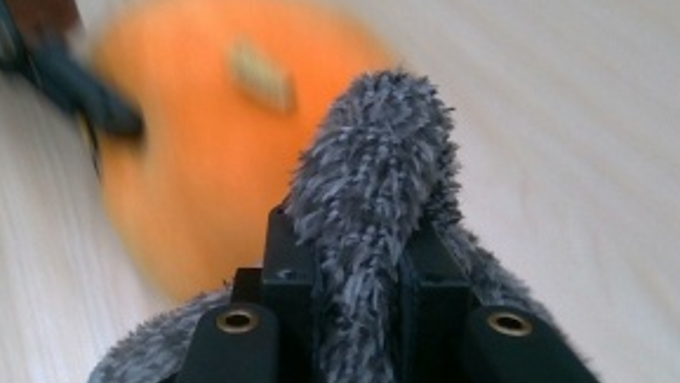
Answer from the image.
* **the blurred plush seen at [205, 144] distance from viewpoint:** 13.1 cm
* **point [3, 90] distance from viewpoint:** 29.2 cm
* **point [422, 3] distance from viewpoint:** 34.4 cm
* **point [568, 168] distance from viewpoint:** 25.7 cm
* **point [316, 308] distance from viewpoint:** 7.6 cm
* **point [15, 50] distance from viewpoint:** 14.1 cm
